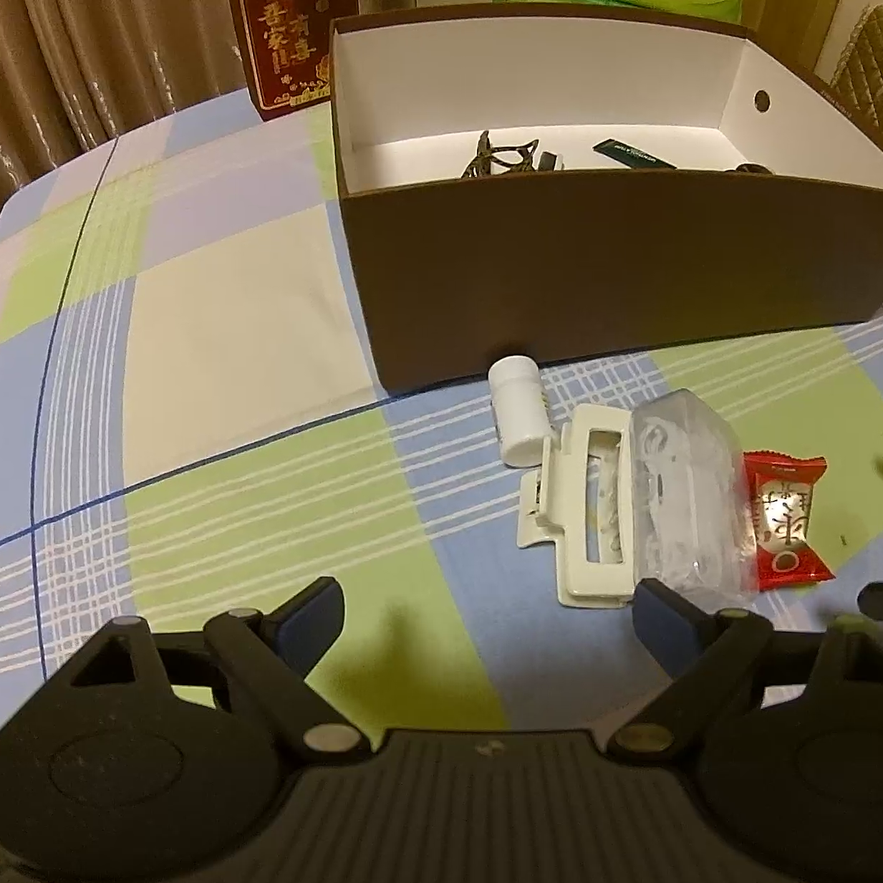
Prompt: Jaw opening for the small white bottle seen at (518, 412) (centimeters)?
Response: approx. 2.7 centimeters

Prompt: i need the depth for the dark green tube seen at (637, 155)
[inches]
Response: approx. 15.1 inches

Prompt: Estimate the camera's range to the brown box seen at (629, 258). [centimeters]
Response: approx. 23.1 centimeters

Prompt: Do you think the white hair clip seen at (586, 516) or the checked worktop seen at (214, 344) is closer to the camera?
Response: the white hair clip

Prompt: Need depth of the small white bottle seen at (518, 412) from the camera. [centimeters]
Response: approx. 25.8 centimeters

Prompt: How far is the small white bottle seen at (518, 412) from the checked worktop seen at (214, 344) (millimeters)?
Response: approx. 199 millimeters

